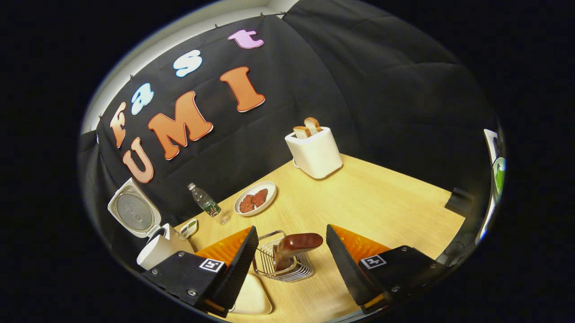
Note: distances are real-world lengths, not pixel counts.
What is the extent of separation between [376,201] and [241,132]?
0.681m

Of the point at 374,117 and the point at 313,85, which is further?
the point at 313,85

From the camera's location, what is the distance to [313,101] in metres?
0.729

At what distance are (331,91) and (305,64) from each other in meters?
0.252

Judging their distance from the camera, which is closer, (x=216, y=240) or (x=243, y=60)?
(x=216, y=240)

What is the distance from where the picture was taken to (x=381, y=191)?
289 millimetres

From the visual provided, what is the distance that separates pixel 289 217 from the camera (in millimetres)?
369

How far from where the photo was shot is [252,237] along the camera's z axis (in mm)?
124

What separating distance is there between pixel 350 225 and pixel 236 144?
664 mm

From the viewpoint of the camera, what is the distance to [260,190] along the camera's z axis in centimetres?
58.5

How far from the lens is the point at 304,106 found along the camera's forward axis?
74.1 cm

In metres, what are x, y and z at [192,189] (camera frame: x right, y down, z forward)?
(-0.356, 0.103, 0.427)

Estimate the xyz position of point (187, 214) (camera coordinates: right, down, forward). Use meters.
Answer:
(-0.677, 0.369, 0.716)

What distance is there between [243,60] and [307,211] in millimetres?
897

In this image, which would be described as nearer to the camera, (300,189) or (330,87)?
(300,189)

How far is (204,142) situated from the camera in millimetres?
651

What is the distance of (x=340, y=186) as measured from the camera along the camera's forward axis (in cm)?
38.6
